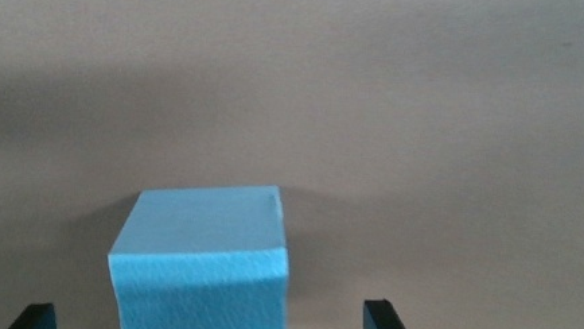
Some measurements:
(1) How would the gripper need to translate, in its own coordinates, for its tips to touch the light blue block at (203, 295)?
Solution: 0.1 inches to the left, 0.4 inches up, 0.3 inches back
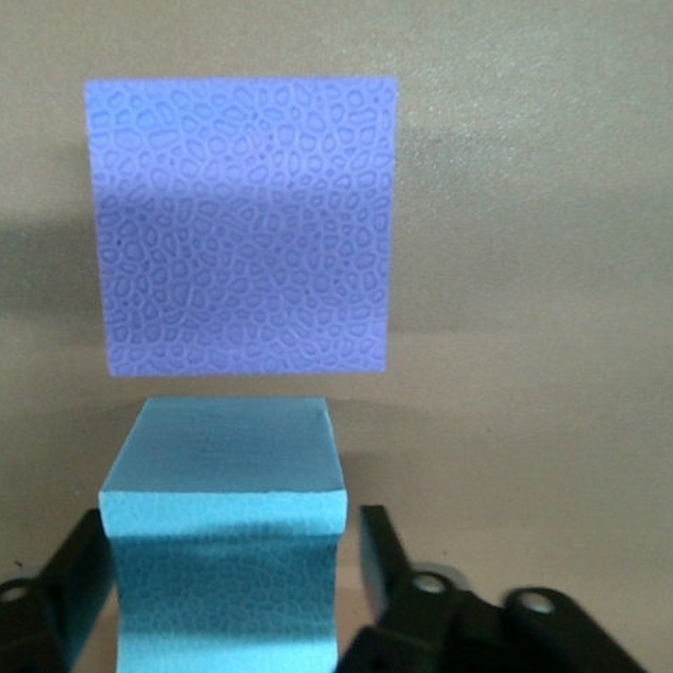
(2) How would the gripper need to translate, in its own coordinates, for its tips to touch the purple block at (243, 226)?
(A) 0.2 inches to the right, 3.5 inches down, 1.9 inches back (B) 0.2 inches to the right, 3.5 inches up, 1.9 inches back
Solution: B
